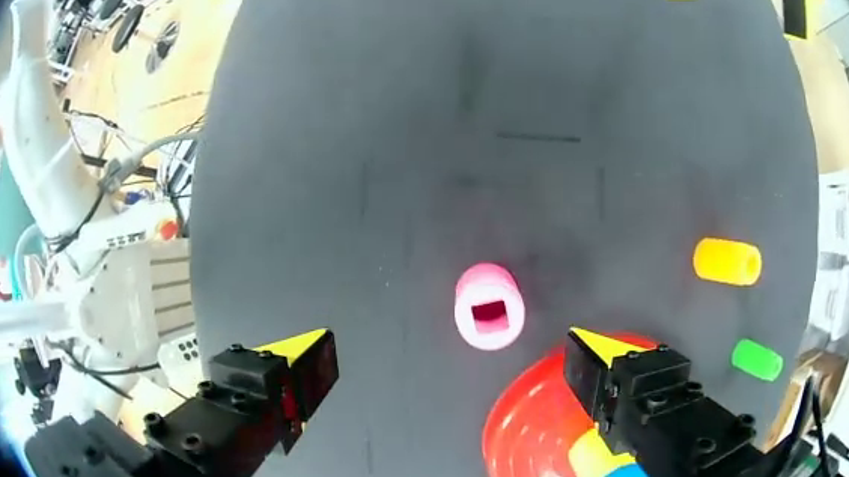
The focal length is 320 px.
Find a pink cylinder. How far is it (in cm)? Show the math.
Pixel: (489, 307)
Opposite edges: (455, 306), (523, 306)
Span in the image = 523 − 455 = 68 px
Actual span ≈ 3.3 cm
Depth = focal length × actual span / span in the image = 320 × 3.3 / 68 = 15.5 cm
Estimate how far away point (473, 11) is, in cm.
20.1
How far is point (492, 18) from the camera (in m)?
0.201
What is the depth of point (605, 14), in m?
0.194
